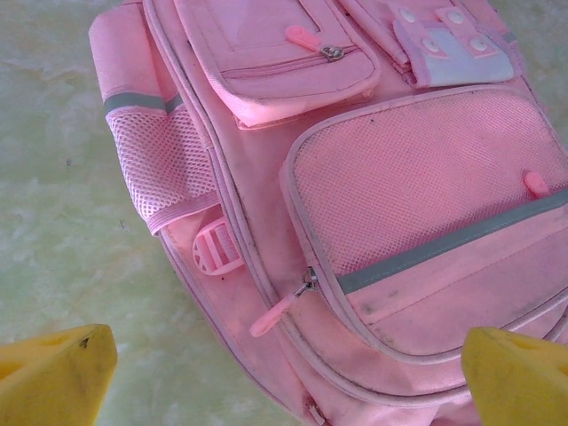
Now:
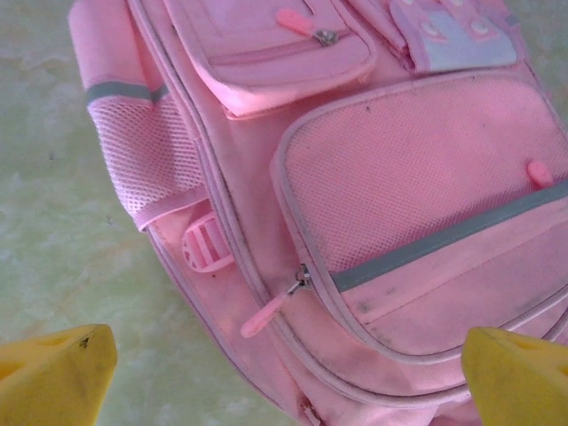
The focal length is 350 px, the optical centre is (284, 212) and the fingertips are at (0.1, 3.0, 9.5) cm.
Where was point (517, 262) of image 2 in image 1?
[515, 268]
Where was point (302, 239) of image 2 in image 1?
[309, 243]
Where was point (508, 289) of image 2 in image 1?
[506, 294]
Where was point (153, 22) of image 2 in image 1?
[170, 38]
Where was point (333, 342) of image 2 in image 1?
[338, 342]
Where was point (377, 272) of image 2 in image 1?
[380, 276]
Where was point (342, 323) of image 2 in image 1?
[346, 324]
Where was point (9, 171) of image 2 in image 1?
[28, 176]
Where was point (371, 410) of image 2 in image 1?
[374, 409]
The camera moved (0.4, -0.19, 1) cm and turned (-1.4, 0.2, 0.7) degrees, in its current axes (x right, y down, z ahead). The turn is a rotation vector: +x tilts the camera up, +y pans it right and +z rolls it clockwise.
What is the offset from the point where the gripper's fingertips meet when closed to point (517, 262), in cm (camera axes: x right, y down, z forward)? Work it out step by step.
In image 1: (515, 268)
Lens distortion: small
Without the rotation = (515, 268) rotated by (1.4, -0.2, -0.7) degrees = (513, 256)
Parallax in y = 256 - 262 = -6 px, too small to triangulate
Depth ≈ 20.6 cm
Right of the camera ≈ 13.9 cm
Down from the camera ≈ 3.0 cm
Offset = (right, down, depth) - fingertips = (13.9, 3.0, 20.6) - (0.1, 3.0, 9.5) = (13.8, 0.0, 11.1) cm
Between the fingers? no
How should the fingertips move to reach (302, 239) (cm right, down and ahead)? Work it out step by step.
In image 1: (309, 243)
Lens distortion: small
Without the rotation = (309, 243) rotated by (1.4, -0.2, -0.7) degrees = (308, 234)
Parallax in x = 308 - 302 = 6 px, too small to triangulate
Depth ≈ 16.9 cm
Right of the camera = (x - centre x) × depth / focal length = (302 - 284) × 16.9 / 350 = 0.9 cm
Down from the camera = (y - centre y) × depth / focal length = (239 - 212) × 16.9 / 350 = 1.3 cm
Offset = (right, down, depth) - fingertips = (0.9, 1.3, 16.9) - (0.1, 3.0, 9.5) = (0.8, -1.7, 7.4) cm
Between the fingers? no
